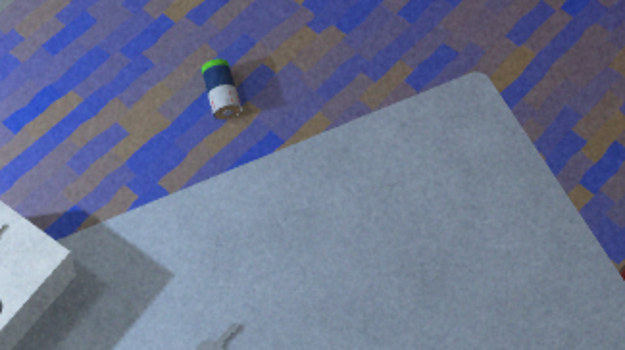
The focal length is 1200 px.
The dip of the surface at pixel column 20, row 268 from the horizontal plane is 0°.
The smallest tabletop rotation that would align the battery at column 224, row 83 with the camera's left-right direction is 75°.
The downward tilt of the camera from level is 62°.
